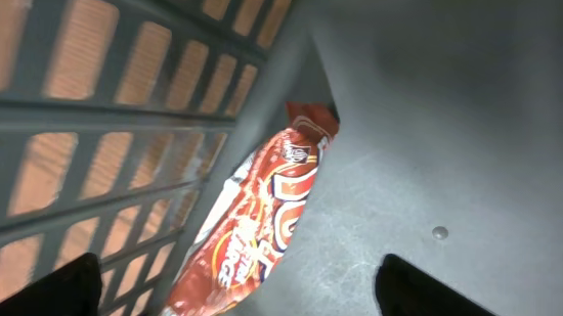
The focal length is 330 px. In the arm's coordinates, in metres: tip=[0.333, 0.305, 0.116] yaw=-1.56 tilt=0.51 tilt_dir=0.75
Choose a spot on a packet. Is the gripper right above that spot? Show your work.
Packet: at (246, 232)
Going straight down, the gripper lands at: (285, 215)
Gap right in the picture: about -0.022 m
Gap up in the picture: about -0.014 m
Picture right, in the arm's axes = (cos(yaw), sin(yaw)) = (cos(-1.56), sin(-1.56)) = (0.011, -1.000)
Picture up, in the arm's axes = (-sin(yaw), cos(yaw)) = (1.000, 0.011)
Move = gap right * picture right + gap up * picture up = -0.022 * (0.011, -1.000) + (-0.014) * (1.000, 0.011) = (-0.014, 0.022) m
Goal = tip + move = (0.333, 0.305) + (-0.014, 0.022) = (0.319, 0.327) m
Distance to move = sqrt((-0.014)^2 + 0.022^2) = 0.026 m
Lined up (within 0.02 m)? 0.026 >= 0.02, so no
